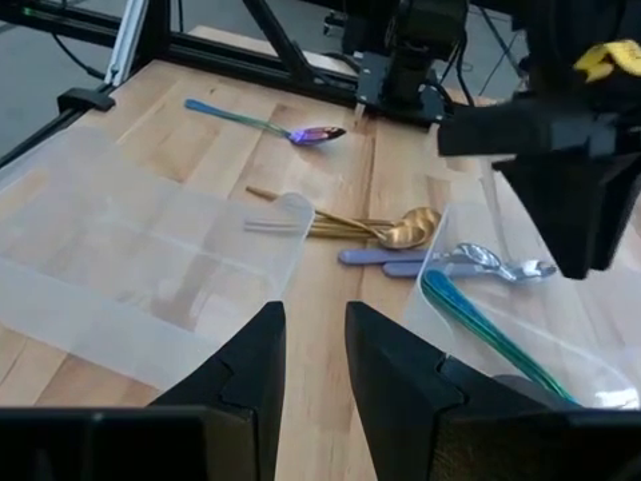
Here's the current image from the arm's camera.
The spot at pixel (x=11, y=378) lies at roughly 9 in from the camera.
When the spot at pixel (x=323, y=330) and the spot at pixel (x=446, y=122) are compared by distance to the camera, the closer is the spot at pixel (x=446, y=122).
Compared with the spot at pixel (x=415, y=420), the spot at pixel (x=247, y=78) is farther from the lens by 22 in.
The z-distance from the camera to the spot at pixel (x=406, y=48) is 23 in.
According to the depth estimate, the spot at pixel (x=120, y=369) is 10 in from the camera.
